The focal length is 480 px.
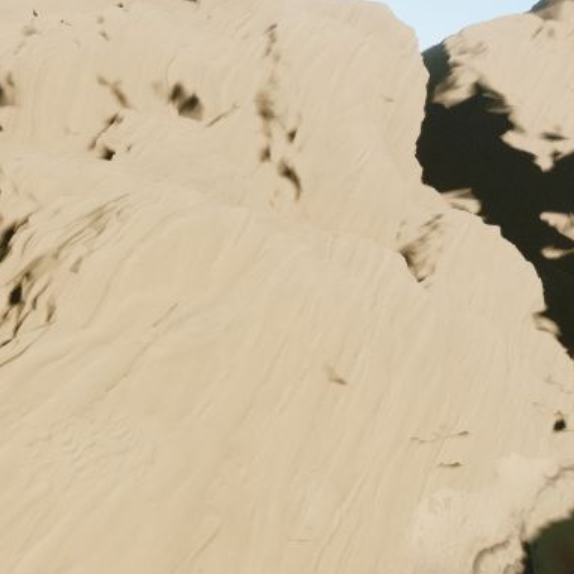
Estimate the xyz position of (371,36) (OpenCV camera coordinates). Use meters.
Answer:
(8.01, -23.58, 43.66)

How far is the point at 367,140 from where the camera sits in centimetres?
3807

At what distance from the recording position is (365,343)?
86.9 ft

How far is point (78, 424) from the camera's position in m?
15.5

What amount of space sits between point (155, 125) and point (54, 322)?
1924 centimetres

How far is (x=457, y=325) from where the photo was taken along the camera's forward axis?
32.9 m

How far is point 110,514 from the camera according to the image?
14039 millimetres

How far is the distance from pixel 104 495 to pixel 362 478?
1434 centimetres

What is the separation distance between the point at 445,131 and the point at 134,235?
130ft

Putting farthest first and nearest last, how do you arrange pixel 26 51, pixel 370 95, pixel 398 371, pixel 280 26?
pixel 370 95 → pixel 280 26 → pixel 26 51 → pixel 398 371

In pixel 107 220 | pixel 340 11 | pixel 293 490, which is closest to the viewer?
pixel 107 220

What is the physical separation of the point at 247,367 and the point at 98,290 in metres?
7.26

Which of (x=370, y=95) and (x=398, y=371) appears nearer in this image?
(x=398, y=371)

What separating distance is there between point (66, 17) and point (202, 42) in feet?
30.3

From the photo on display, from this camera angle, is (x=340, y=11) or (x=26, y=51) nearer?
(x=26, y=51)

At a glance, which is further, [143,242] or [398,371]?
[398,371]

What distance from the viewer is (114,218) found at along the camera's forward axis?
1977 centimetres

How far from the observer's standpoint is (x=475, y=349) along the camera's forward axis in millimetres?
32033

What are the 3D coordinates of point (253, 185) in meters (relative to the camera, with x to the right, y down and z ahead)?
(-2.36, -7.26, 33.78)

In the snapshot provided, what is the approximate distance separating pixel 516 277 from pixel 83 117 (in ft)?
121

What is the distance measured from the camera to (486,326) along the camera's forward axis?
3401 centimetres

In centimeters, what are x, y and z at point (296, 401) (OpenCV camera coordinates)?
(53, 572, 2459)

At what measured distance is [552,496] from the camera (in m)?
36.8
